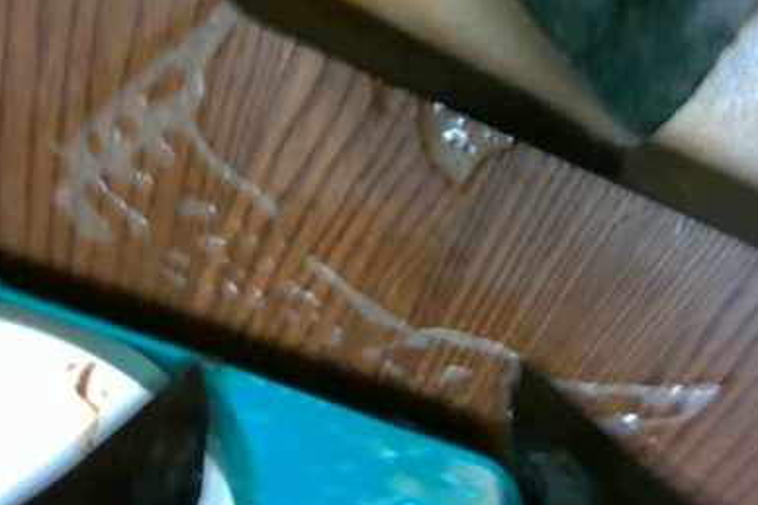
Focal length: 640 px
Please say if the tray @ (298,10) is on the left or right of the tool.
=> Left.
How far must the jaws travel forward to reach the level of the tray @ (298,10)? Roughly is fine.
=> Approx. 4 in.
